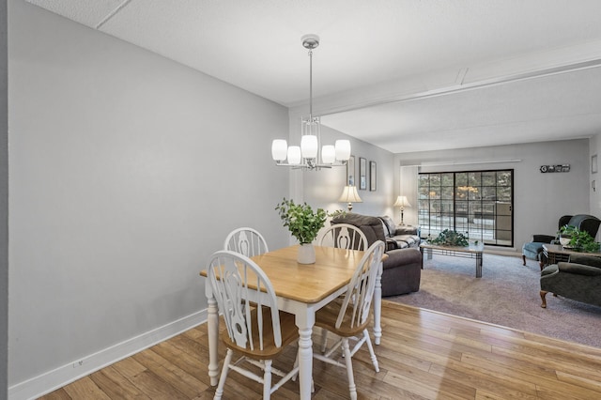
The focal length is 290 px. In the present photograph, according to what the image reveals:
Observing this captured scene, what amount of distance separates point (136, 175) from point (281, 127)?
6.46ft

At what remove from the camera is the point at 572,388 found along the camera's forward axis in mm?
1898

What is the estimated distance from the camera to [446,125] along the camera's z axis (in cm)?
484

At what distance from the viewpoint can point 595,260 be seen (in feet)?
10.6

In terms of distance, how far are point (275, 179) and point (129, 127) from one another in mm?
1790

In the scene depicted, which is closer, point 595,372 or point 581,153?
point 595,372

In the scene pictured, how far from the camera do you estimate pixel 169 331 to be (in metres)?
2.57

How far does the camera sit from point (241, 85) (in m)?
3.15

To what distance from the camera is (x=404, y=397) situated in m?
1.80

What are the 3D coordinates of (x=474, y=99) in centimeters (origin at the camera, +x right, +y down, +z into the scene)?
(215, -124, 357)

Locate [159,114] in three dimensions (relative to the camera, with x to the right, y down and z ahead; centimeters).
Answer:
(-121, -74, 248)

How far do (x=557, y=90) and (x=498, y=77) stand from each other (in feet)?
4.45

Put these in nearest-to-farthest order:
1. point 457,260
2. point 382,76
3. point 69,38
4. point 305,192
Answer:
1. point 69,38
2. point 382,76
3. point 305,192
4. point 457,260

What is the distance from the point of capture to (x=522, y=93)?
3.35 m

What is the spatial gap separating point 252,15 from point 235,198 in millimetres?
1787

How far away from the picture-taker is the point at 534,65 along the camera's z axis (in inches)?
94.3

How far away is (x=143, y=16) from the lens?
6.46 feet

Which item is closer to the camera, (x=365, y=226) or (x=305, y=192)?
(x=365, y=226)

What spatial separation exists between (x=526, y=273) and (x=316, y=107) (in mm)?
4432

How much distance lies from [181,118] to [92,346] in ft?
6.35

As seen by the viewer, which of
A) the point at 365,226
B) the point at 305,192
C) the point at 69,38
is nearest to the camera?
the point at 69,38

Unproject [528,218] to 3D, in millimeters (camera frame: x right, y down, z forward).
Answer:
(4962, 399, 6309)

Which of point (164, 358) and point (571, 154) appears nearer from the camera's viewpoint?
point (164, 358)
